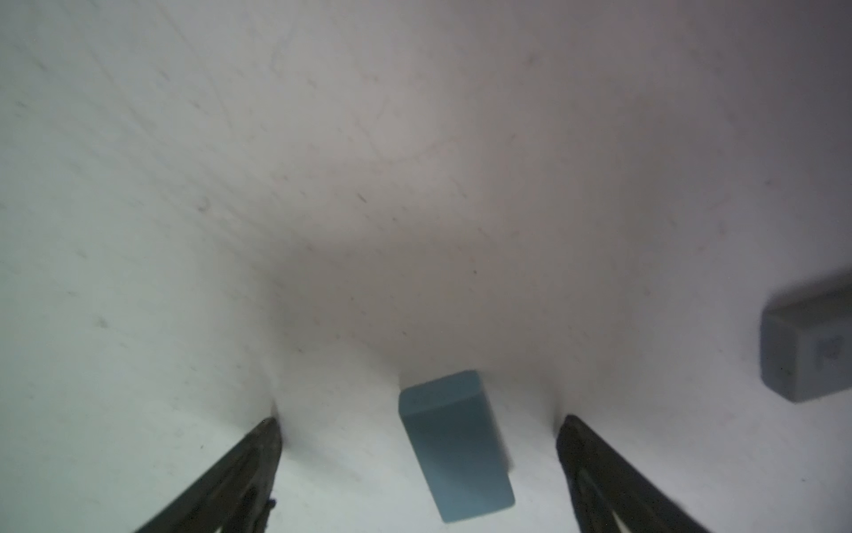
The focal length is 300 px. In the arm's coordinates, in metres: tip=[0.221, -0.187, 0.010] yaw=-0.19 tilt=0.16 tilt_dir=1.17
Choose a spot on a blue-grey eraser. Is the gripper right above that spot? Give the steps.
Blue-grey eraser: pixel (453, 452)
Spot straight below the gripper: (422, 431)
Offset right in the image: about 0.009 m
Offset up in the image: about -0.001 m
Image right, in the arm's axes = (cos(yaw), sin(yaw)) = (cos(-0.19), sin(-0.19)) = (0.982, -0.189)
Image up, in the arm's axes = (-sin(yaw), cos(yaw)) = (0.189, 0.982)
Move = offset right * image right + offset up * image up = 0.009 * (0.982, -0.189) + (-0.001) * (0.189, 0.982) = (0.009, -0.003) m
Target = tip + move = (0.221, -0.187) + (0.009, -0.003) = (0.230, -0.190) m
Distance to move = sqrt(0.009^2 + (-0.003)^2) = 0.009 m
Lined up (within 0.02 m)? 0.009 < 0.02, so yes
